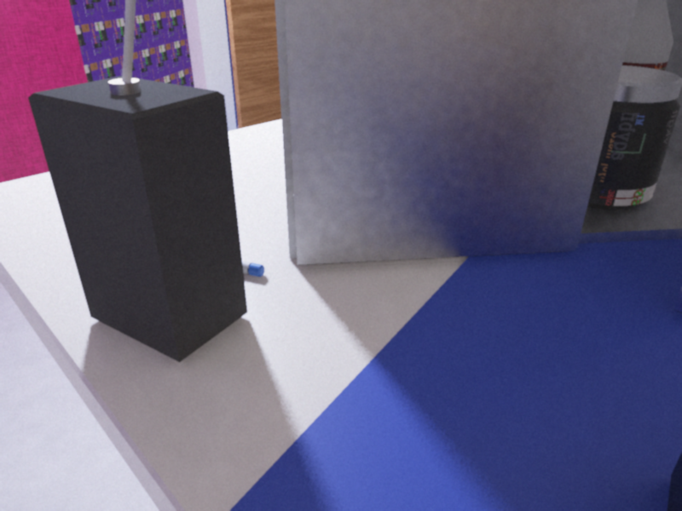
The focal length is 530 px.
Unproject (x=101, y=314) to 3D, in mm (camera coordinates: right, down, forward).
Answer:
(-137, 34, 301)

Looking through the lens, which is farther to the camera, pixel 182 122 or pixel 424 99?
pixel 424 99

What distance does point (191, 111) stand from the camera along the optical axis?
237 mm

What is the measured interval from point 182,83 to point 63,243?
3.991 meters

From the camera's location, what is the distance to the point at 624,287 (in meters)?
0.340

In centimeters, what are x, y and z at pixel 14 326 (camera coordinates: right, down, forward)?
(-94.7, 20.7, 153.7)

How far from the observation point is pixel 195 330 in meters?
0.279

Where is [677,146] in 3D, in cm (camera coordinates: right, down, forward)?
(34.6, -11.3, 54.5)

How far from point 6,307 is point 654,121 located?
1777 millimetres

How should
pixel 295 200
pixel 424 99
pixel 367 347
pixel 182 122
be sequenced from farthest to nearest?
1. pixel 295 200
2. pixel 424 99
3. pixel 367 347
4. pixel 182 122

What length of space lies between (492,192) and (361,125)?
0.327ft

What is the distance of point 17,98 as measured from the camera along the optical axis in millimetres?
1959

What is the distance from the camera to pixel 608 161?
1.320 ft

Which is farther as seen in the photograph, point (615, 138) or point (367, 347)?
point (615, 138)

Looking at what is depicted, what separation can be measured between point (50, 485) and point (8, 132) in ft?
4.762

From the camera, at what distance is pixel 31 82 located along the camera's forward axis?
6.469 ft

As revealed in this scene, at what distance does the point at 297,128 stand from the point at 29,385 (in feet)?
4.340

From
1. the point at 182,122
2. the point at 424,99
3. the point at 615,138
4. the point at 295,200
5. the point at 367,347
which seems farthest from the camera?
the point at 615,138

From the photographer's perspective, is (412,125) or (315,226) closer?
(412,125)

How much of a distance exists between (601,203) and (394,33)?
0.231 meters

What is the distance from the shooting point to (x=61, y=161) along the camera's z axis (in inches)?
10.05

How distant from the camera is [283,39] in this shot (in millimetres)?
304

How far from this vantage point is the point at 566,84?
31.8 cm
